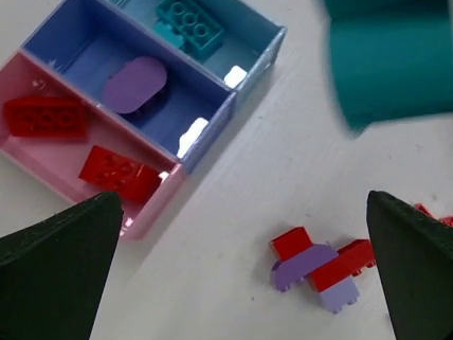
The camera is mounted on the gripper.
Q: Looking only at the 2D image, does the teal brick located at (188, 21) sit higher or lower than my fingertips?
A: Higher.
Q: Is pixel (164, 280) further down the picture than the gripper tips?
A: Yes.
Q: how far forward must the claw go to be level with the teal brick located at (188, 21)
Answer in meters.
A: Approx. 0.283 meters.
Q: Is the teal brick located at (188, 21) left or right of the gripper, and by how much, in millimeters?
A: Left by 61 millimeters.
